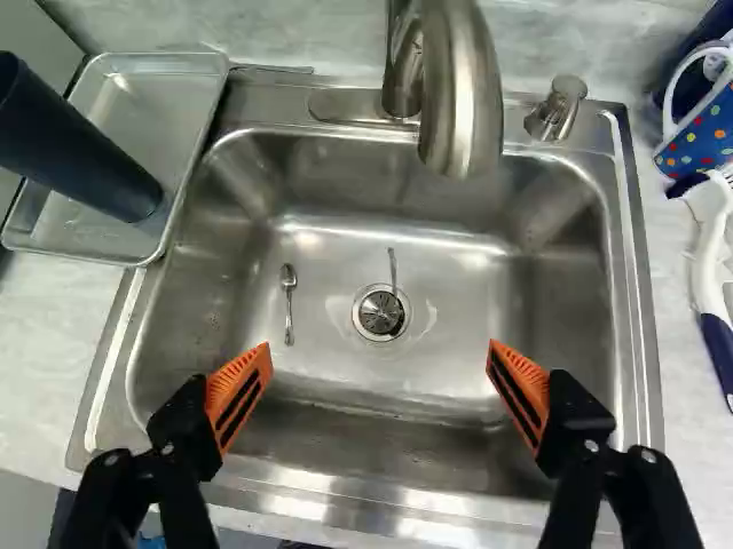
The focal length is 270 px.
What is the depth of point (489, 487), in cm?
28.6
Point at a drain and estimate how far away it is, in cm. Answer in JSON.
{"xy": [380, 315], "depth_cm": 53.9}
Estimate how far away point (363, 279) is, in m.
0.55
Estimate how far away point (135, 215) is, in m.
0.34
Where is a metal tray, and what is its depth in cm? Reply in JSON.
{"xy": [154, 102], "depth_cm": 39.9}
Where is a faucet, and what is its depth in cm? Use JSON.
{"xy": [441, 69], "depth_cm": 15.1}
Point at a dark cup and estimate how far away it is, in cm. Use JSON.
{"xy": [72, 172], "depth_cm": 25.5}
